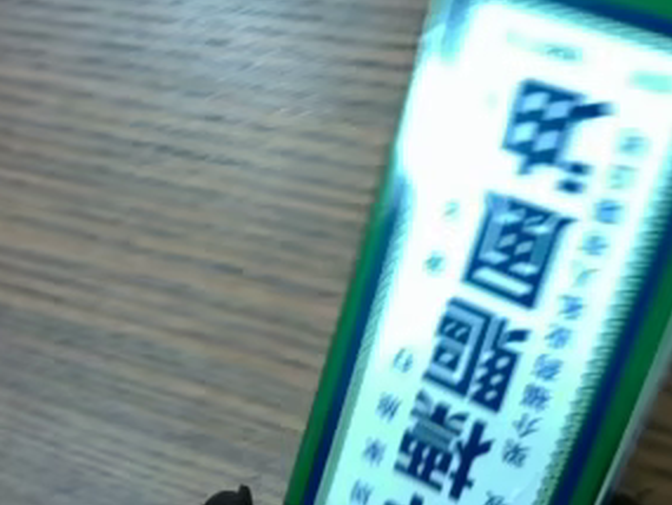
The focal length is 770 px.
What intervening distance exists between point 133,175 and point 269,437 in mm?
45

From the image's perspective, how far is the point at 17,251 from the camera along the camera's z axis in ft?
0.43

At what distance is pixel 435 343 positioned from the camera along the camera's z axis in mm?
74

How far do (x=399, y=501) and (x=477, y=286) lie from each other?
2.4 cm

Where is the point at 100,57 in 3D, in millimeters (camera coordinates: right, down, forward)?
(-35, -29, 119)

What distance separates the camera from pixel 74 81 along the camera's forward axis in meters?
0.12

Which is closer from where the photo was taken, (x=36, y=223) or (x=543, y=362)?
(x=543, y=362)

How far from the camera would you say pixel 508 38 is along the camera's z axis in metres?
0.07

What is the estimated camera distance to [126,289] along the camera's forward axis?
0.12 m

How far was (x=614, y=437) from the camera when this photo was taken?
7.0 centimetres

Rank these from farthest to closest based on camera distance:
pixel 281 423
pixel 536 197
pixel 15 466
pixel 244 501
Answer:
pixel 15 466 > pixel 281 423 > pixel 244 501 > pixel 536 197

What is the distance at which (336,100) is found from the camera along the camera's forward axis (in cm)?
10.5

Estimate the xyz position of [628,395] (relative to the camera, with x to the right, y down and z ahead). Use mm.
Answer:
(27, 13, 68)

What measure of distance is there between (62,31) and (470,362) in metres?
0.09

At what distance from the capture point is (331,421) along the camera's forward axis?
81 mm

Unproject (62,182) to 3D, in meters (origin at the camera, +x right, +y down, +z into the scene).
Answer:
(-0.042, -0.011, 0.126)

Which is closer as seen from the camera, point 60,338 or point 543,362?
point 543,362

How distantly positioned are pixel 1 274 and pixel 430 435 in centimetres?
8.8

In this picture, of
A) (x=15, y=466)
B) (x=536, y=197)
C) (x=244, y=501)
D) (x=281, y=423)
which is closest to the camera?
(x=536, y=197)

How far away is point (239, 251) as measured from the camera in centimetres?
11.5

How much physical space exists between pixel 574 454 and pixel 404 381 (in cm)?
1.8

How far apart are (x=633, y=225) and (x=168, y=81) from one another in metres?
0.07

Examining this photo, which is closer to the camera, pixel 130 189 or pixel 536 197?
pixel 536 197
